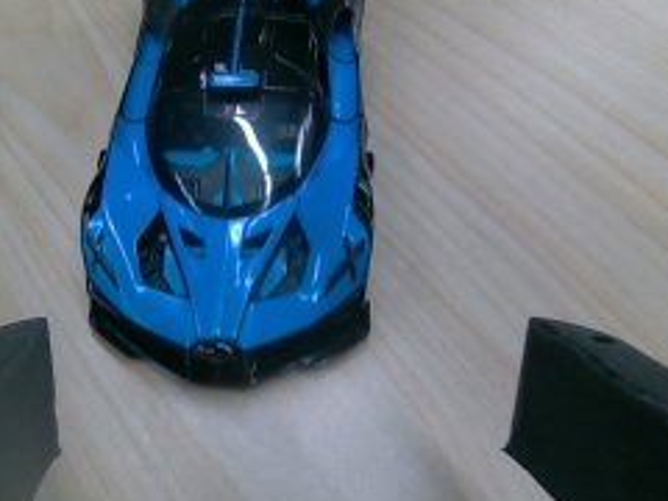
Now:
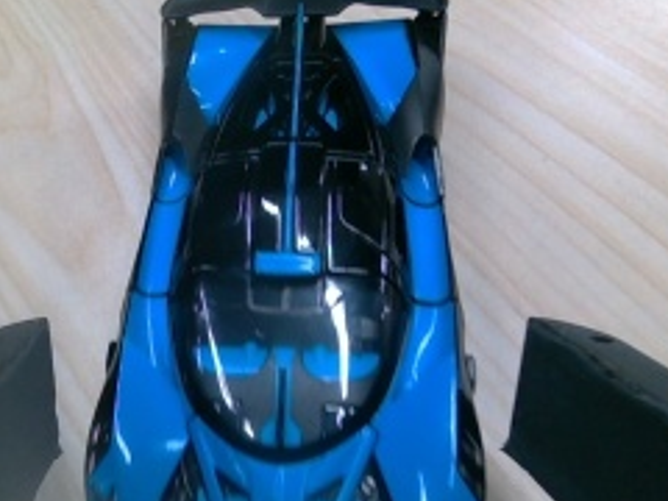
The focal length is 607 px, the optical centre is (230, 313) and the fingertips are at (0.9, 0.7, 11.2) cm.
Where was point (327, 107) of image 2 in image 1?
out of view
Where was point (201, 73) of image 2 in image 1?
out of view
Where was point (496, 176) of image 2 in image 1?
[413, 63]
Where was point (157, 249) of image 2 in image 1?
[137, 92]
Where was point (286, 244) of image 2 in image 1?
[234, 68]
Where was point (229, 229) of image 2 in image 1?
[192, 64]
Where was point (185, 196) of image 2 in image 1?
[159, 56]
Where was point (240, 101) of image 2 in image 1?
out of view
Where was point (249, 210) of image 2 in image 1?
[207, 50]
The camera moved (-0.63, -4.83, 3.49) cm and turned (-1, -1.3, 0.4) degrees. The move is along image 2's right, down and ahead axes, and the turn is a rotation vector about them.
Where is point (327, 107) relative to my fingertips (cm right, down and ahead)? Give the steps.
Same point in image 1: out of view, so can't triangulate
Depth by eye: about 12.8 cm
Right of the camera = (x - centre x) * depth / focal length = (327 - 230) * 12.8 / 607 = 2.0 cm
Down from the camera = (y - centre y) * depth / focal length = (107 - 313) * 12.8 / 607 = -4.3 cm
Offset = (right, down, depth) - fingertips = (2.0, -4.3, 12.8) - (0.9, 0.7, 11.2) = (1.1, -5.0, 1.6) cm
Is that point where the fingertips would close? no
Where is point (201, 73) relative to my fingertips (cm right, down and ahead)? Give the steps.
Same point in image 1: out of view, so can't triangulate
Depth by eye: about 13.8 cm
Right of the camera = (x - centre x) * depth / focal length = (201 - 230) * 13.8 / 607 = -0.7 cm
Down from the camera = (y - centre y) * depth / focal length = (73 - 313) * 13.8 / 607 = -5.5 cm
Offset = (right, down, depth) - fingertips = (-0.7, -5.5, 13.8) - (0.9, 0.7, 11.2) = (-1.6, -6.2, 2.6) cm
Is that point where the fingertips would close? no
